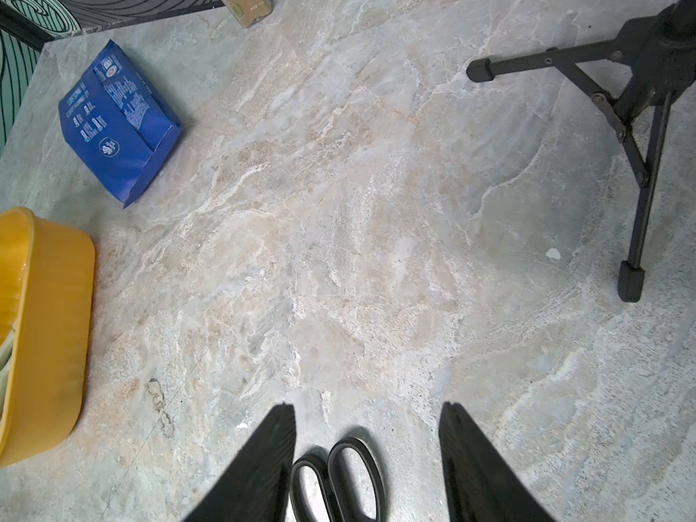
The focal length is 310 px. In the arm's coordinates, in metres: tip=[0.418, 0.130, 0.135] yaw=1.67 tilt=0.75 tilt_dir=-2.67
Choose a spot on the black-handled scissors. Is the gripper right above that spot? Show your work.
Black-handled scissors: at (340, 504)
Spot straight below the gripper: (421, 365)
Offset right in the image ≈ -0.059 m
Offset up in the image ≈ -0.087 m
Image right, in the arm's axes = (cos(yaw), sin(yaw)) = (cos(1.67), sin(1.67)) = (-0.099, 0.995)
Image up, in the arm's axes = (-sin(yaw), cos(yaw)) = (-0.995, -0.099)
Move = offset right × image right + offset up × image up = -0.059 × (-0.099, 0.995) + (-0.087) × (-0.995, -0.099) = (0.092, -0.050) m
Target = tip + move = (0.418, 0.130) + (0.092, -0.050) = (0.510, 0.080) m
Length of the move = √(0.092² + (-0.050)²) = 0.105 m
Lined up (within 0.02 m)? 0.105 ≥ 0.02, so no
